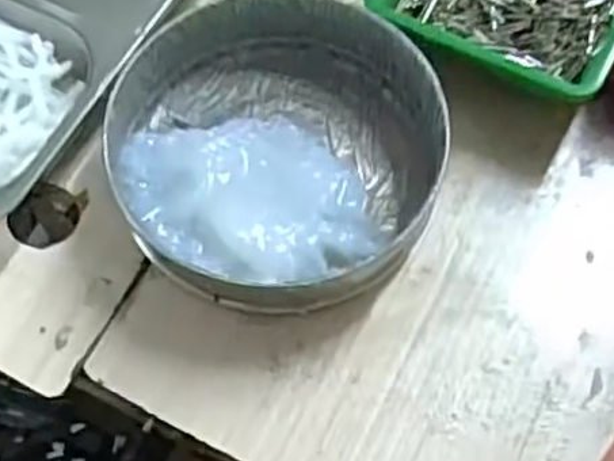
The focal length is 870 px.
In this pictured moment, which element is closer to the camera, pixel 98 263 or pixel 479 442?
pixel 479 442

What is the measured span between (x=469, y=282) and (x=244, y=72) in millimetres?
145

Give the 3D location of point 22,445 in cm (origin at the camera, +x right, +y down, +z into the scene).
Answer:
(-22.1, 16.7, 66.4)

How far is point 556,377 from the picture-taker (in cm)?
35.0

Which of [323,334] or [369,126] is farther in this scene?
[369,126]

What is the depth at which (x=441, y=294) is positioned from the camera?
0.368 m

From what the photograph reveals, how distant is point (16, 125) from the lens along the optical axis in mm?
381

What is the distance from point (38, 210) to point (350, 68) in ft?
0.529

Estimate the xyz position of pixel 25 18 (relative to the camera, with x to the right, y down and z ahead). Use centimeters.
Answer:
(-12.7, -9.5, 38.9)

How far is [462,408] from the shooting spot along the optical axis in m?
0.344

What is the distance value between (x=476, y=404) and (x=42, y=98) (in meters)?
0.227

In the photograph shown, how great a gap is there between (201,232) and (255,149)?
4.5 cm

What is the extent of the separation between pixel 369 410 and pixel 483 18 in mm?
186

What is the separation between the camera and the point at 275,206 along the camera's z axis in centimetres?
36.6

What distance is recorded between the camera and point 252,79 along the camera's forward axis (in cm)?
41.4

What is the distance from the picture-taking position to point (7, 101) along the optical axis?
38.6cm

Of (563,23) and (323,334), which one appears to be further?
(563,23)

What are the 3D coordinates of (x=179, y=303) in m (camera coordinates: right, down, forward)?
(-0.054, 0.031, 0.366)

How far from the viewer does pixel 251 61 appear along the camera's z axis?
41.3 centimetres

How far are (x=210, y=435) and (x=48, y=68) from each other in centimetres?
17.8

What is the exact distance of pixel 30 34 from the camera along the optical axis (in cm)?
38.8
